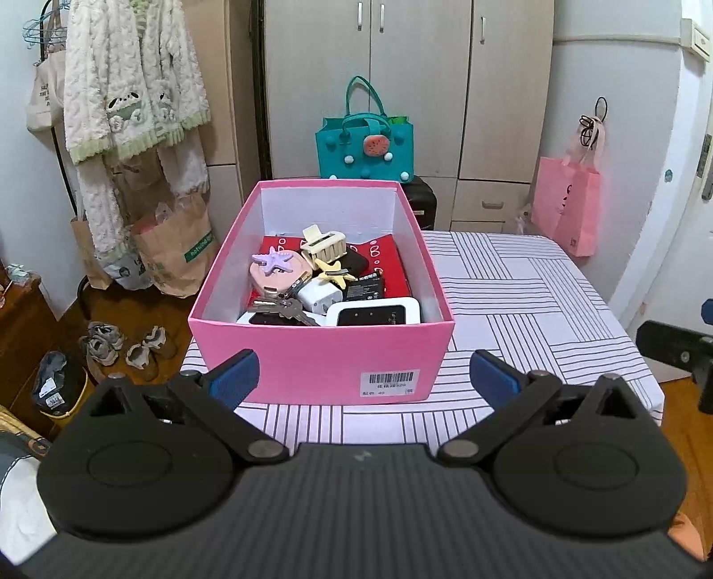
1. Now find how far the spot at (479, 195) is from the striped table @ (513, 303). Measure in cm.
95.9
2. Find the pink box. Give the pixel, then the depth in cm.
(321, 360), 24.9 cm
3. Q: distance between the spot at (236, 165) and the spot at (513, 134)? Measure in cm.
110.7
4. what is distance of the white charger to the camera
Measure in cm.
37.2
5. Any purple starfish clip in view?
Yes.
